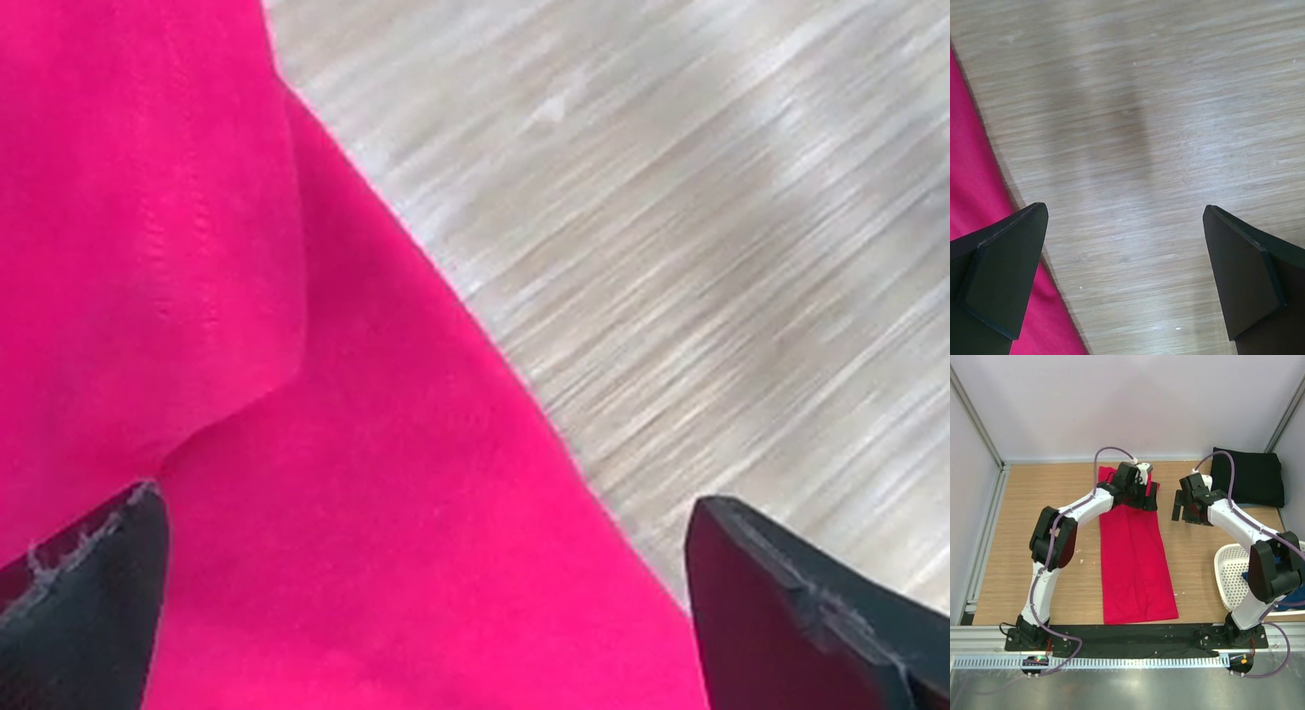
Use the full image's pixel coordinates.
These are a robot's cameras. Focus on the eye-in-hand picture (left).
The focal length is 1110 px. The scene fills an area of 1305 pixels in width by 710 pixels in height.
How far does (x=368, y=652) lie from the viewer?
8.25 inches

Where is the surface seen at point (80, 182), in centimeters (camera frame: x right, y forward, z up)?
(-6.7, 18.6, 2.9)

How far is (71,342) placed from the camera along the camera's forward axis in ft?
0.613

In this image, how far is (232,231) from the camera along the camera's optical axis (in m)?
0.196

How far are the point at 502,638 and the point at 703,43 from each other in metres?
0.129

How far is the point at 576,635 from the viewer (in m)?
0.226

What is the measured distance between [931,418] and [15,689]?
22.5 cm

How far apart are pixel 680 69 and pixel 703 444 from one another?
0.079 m

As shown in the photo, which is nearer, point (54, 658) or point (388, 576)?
point (54, 658)

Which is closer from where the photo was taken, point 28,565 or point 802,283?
point 28,565

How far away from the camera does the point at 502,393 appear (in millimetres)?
217

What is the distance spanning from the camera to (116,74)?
0.188 metres

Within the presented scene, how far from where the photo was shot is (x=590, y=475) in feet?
0.755

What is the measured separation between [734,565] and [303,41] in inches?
5.00

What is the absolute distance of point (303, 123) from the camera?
0.199m

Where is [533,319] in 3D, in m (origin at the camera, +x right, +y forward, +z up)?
(0.012, 0.223, 0.007)

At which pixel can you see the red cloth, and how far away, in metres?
(416,652), 0.213 metres

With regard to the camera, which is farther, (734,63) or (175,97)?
(734,63)
